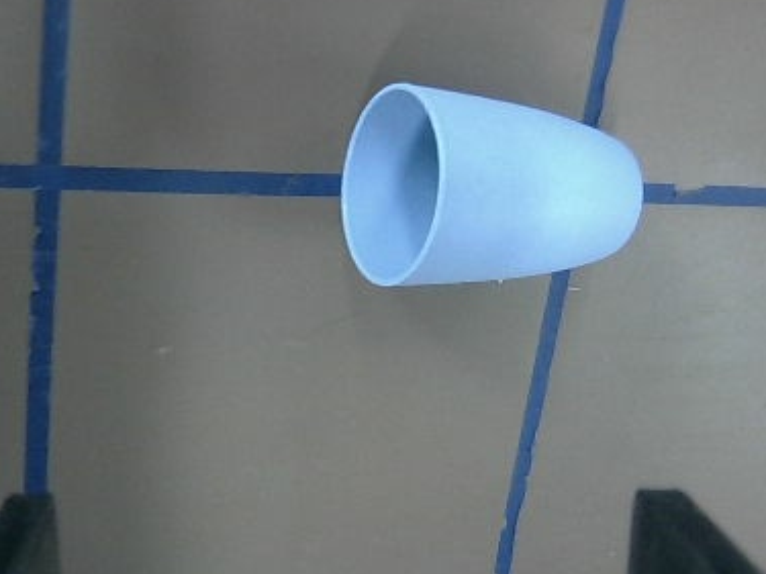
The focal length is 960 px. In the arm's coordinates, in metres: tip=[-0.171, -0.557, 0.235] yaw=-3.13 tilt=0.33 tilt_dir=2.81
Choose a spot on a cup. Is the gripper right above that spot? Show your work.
Cup: pixel (468, 188)
Where the gripper would land: (123, 193)
Gap right in the picture ≈ 0.112 m
Gap up in the picture ≈ 0.009 m
Picture right, in the arm's axes = (cos(yaw), sin(yaw)) = (cos(-3.13), sin(-3.13)) = (-1.000, -0.012)
Picture up, in the arm's axes = (-sin(yaw), cos(yaw)) = (0.012, -1.000)
Move = gap right · picture right + gap up · picture up = 0.112 · (-1.000, -0.012) + 0.009 · (0.012, -1.000) = (-0.112, -0.010) m
Target = tip + move = (-0.171, -0.557) + (-0.112, -0.010) = (-0.283, -0.567) m
Length of the move = √((-0.112)² + (-0.010)²) = 0.112 m
Lined up (within 0.02 m)? 0.112 ≥ 0.02, so no
